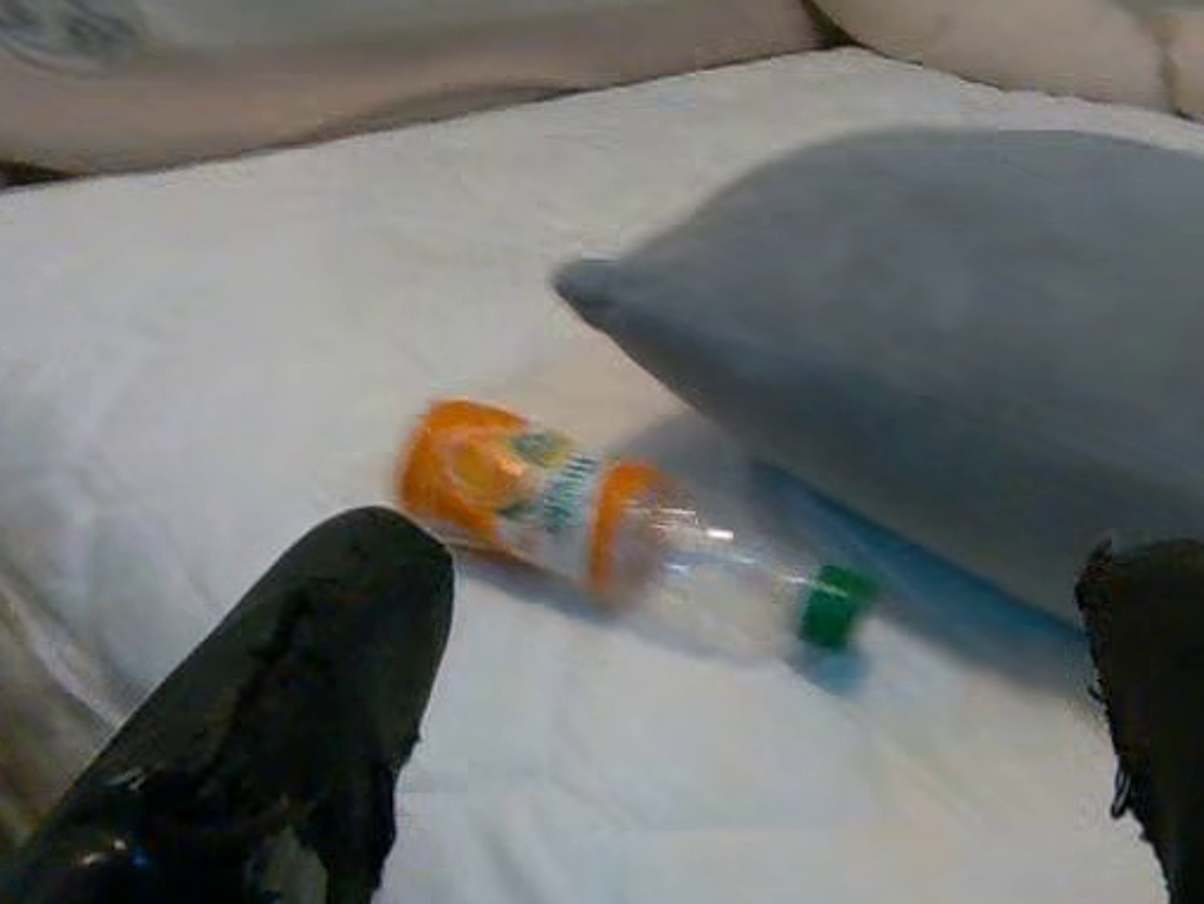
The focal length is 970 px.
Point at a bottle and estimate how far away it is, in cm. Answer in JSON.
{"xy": [497, 483], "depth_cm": 35.1}
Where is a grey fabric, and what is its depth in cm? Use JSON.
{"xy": [1034, 346], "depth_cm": 28.9}
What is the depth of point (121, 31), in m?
0.681
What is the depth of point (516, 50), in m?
0.915
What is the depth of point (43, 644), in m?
0.427
